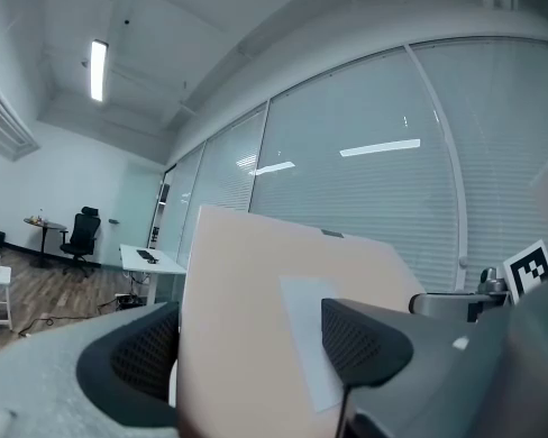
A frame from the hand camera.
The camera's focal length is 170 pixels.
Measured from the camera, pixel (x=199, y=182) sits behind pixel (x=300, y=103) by 0.8 metres.
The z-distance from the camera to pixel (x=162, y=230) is 2.4 metres.
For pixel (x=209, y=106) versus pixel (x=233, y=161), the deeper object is pixel (x=209, y=106).
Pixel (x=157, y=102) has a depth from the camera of 2.6 metres.
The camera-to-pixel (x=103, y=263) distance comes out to 2.4 metres.
